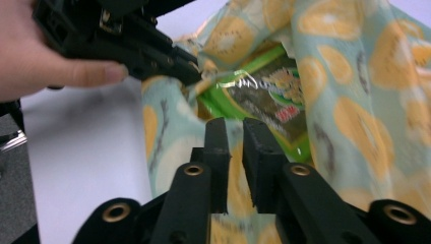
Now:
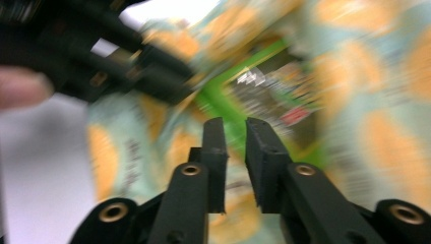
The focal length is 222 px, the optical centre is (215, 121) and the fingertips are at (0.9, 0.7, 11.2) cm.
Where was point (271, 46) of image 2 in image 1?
[268, 53]
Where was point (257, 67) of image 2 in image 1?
[256, 71]
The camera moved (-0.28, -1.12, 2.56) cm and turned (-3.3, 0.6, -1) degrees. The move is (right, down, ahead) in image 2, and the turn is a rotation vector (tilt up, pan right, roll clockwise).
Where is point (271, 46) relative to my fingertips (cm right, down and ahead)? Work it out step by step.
Same point in image 1: (268, 53)
Lens distortion: small
With the camera's turn undone = (268, 53) rotated by (3.3, -0.6, 1) degrees = (268, 40)
Disparity in y = 40 - 46 = -6 px, too small to triangulate
Estimated depth ≈ 19.8 cm
Right of the camera ≈ 5.1 cm
Down from the camera ≈ -6.8 cm
From the fingertips = (right, down, depth) - fingertips = (5.1, -6.8, 19.8) - (0.9, 0.7, 11.2) = (4.2, -7.5, 8.6) cm
Is that point where the fingertips would close? no
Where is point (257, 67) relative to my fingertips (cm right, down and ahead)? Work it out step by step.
Same point in image 1: (256, 71)
Lens distortion: small
With the camera's turn undone = (256, 71) rotated by (3.3, -0.6, 1) degrees = (255, 58)
Disparity in y = 58 - 67 = -9 px, too small to triangulate
Estimated depth ≈ 19.4 cm
Right of the camera = (x - centre x) * depth / focal length = (257 - 215) * 19.4 / 222 = 3.7 cm
Down from the camera = (y - centre y) * depth / focal length = (67 - 121) * 19.4 / 222 = -4.7 cm
From the fingertips = (right, down, depth) - fingertips = (3.7, -4.7, 19.4) - (0.9, 0.7, 11.2) = (2.8, -5.4, 8.2) cm
Is that point where the fingertips would close? no
